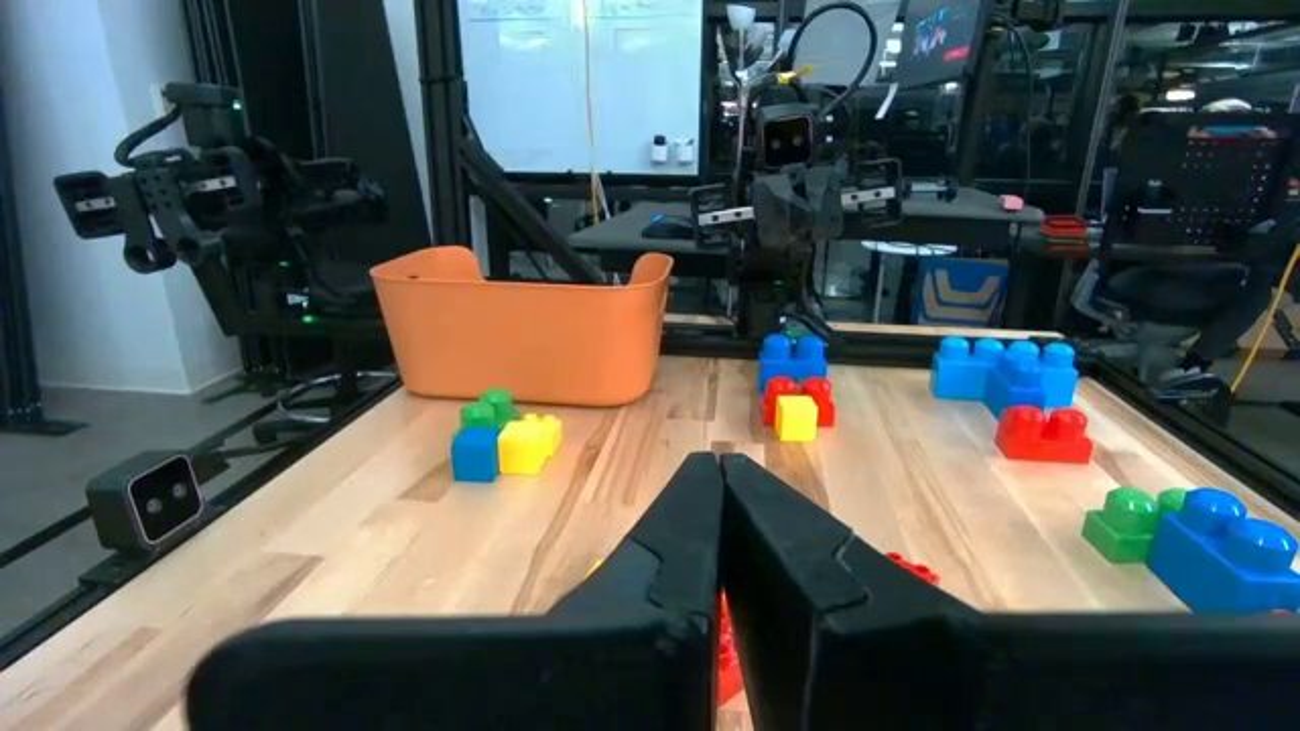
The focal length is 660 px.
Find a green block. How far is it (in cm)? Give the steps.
Location: (1122, 524)
Opposite edges: (1110, 558), (1131, 488)
Span in pixels = √((1131 - 1110)² + (558 - 488)²) = 73 px
True span ≈ 4.6 cm
Depth = focal length × true span / span in pixels = 660 × 4.6 / 73 = 41.6 cm
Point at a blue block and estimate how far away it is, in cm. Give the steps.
Location: (959, 366)
Opposite edges: (964, 399), (968, 341)
Span in pixels = √((968 - 964)² + (399 - 341)²) = 58 px
True span ≈ 5.9 cm
Depth = focal length × true span / span in pixels = 660 × 5.9 / 58 = 67.1 cm
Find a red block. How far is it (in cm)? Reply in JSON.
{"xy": [1036, 437], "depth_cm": 52.7}
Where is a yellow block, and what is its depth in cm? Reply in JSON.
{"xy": [797, 407], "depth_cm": 55.9}
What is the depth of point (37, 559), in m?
1.71
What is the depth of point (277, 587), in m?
0.37
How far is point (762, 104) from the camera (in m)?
0.59
